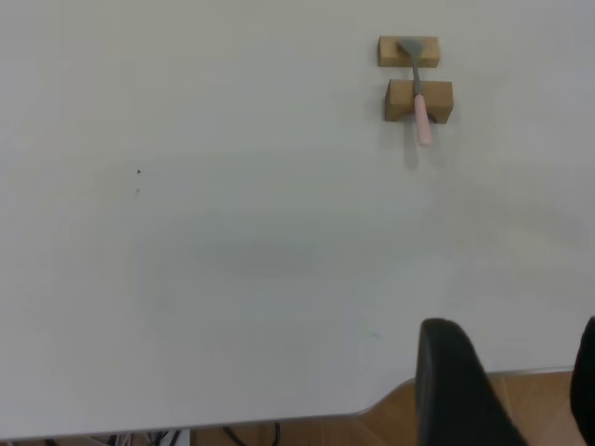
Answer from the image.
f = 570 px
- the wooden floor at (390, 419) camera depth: 1339 mm
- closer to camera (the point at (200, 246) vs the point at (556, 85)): The point at (200, 246)
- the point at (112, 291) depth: 477 mm
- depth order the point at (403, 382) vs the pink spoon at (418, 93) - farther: The pink spoon at (418, 93)
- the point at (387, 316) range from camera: 475 mm
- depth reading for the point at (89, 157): 530 mm
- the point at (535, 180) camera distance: 534 mm
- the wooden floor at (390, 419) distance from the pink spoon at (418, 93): 992 mm
